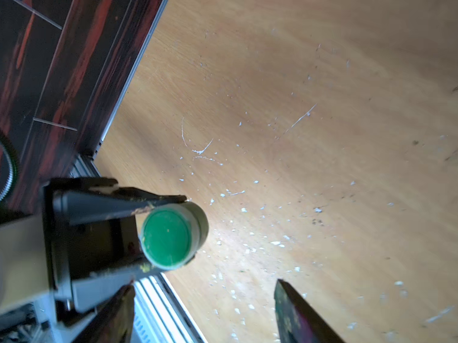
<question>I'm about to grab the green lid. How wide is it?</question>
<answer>2.7cm</answer>
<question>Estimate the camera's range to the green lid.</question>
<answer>10.6cm</answer>
